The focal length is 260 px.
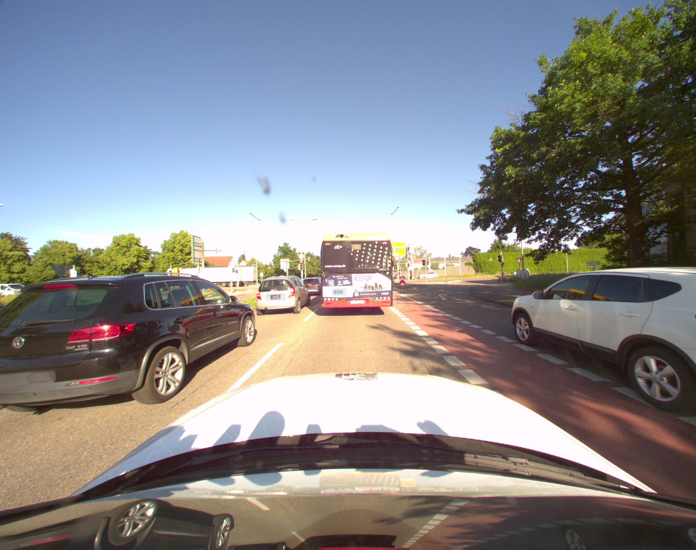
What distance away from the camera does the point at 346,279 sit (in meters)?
9.14

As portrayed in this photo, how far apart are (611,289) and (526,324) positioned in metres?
2.02

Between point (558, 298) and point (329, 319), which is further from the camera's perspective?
point (329, 319)

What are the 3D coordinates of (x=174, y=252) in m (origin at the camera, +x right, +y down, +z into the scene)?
(-37.13, -4.32, 54.06)

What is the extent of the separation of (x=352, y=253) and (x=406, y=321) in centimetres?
290

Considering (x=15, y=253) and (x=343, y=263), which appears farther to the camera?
(x=15, y=253)

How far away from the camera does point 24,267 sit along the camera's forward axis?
182 ft

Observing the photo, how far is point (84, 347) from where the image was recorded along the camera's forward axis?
8.99ft

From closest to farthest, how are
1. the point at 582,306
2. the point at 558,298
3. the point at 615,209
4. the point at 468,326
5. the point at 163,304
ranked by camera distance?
the point at 163,304 → the point at 582,306 → the point at 558,298 → the point at 468,326 → the point at 615,209

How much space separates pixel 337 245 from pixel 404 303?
5.90m

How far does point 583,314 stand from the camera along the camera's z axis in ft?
12.9

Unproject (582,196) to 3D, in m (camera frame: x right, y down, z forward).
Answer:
(10.22, -3.36, 11.63)

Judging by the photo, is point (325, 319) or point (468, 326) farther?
point (325, 319)

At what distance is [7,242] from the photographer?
179ft

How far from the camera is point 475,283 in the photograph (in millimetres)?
29714

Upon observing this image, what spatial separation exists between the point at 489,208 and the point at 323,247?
8.80 metres

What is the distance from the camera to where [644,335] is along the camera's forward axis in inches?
119

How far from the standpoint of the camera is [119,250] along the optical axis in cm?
5437

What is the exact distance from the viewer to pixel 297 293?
10.8 metres

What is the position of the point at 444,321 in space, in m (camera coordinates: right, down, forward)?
(2.88, 1.49, 8.19)

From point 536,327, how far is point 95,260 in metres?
80.2

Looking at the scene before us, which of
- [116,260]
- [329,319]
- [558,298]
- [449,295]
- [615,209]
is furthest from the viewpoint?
[116,260]

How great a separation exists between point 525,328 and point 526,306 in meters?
0.50
